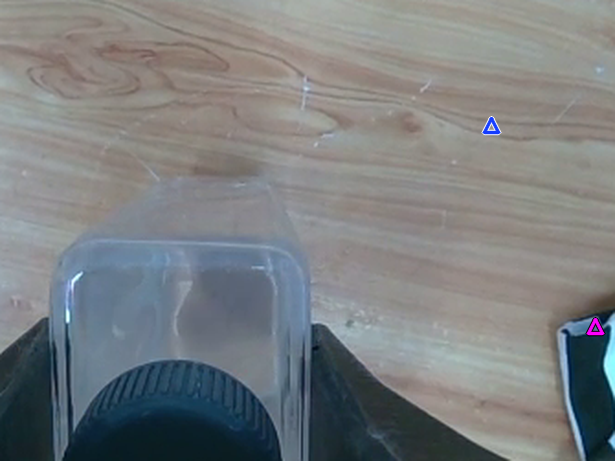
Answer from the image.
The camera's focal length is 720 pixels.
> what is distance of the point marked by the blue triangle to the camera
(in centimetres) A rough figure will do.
about 32 centimetres
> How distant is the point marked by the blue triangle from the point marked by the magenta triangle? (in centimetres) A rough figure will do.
about 10 centimetres
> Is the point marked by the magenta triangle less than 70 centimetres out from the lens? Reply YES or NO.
YES
